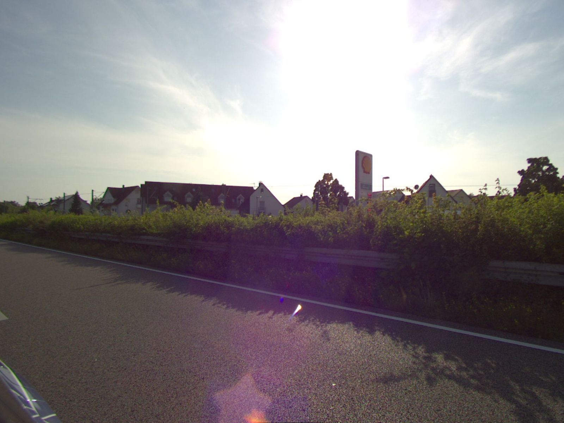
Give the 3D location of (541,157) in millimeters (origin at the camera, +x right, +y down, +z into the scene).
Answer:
(36151, -7377, 47243)

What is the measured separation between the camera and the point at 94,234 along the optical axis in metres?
16.0

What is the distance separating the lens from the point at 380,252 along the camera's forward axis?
624 centimetres

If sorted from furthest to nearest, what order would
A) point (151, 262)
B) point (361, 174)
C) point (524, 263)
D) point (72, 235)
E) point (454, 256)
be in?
point (361, 174) → point (72, 235) → point (151, 262) → point (454, 256) → point (524, 263)

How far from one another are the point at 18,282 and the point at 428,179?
5575 cm

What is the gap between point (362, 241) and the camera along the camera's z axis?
6.92 meters

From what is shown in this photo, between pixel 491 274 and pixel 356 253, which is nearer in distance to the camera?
pixel 491 274

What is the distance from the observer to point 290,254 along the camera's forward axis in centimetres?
779

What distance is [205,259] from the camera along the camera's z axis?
9.92 metres

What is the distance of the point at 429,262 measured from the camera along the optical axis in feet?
18.3

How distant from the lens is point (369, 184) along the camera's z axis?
1087 inches

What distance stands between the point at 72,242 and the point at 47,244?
2.02m

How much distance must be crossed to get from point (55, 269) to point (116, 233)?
342cm

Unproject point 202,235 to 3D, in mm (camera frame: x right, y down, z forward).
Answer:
(-2205, 665, 9941)

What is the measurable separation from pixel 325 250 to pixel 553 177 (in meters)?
51.4

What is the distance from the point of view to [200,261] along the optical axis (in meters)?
9.35

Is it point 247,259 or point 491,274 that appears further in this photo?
point 247,259

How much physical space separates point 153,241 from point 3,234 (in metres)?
20.2

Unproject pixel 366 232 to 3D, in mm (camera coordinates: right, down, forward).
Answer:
(1696, 401, 6913)

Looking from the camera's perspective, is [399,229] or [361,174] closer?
[399,229]

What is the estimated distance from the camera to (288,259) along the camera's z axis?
26.0 ft

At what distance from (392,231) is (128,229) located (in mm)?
10336

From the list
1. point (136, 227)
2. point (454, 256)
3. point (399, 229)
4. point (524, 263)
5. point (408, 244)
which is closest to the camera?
point (524, 263)
